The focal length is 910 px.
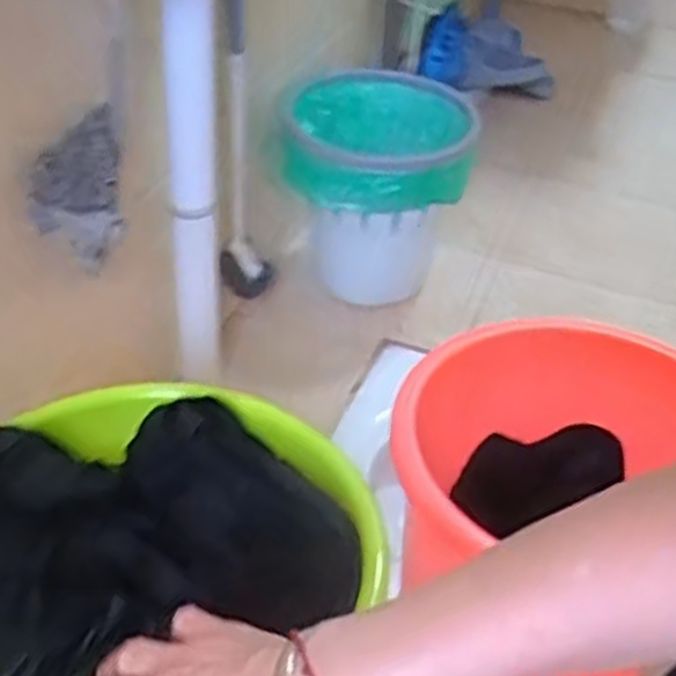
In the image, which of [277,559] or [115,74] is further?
[115,74]

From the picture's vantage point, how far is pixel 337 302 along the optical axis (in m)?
1.292

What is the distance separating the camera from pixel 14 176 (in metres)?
0.772

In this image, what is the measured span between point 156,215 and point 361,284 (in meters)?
0.389

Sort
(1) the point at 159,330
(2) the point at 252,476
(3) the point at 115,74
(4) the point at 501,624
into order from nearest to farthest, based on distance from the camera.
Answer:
1. (4) the point at 501,624
2. (2) the point at 252,476
3. (3) the point at 115,74
4. (1) the point at 159,330

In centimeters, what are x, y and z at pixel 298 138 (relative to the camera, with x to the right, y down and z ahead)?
(-5.1, -25.5, 116.1)

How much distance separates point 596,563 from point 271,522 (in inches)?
11.51

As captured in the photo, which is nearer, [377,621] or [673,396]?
[377,621]

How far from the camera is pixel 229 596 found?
0.575 metres

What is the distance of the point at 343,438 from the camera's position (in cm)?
113.0

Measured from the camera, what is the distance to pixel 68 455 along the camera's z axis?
0.693 meters

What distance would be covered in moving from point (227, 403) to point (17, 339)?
0.762 ft

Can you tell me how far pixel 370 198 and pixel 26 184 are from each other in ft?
1.633

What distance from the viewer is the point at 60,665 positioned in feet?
1.781

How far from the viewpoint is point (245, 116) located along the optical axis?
1.083 m

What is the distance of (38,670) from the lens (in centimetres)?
53.9

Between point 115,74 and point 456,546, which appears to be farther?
point 115,74

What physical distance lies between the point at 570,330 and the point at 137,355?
48.2 centimetres

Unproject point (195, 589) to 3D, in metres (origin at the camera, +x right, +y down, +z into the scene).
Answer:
(-0.090, 0.158, 0.583)

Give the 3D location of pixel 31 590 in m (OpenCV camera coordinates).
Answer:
(-0.180, 0.148, 0.545)

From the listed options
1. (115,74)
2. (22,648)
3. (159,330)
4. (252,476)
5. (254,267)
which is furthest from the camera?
(254,267)

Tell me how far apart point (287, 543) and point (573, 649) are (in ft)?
0.896

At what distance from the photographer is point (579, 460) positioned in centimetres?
87.2
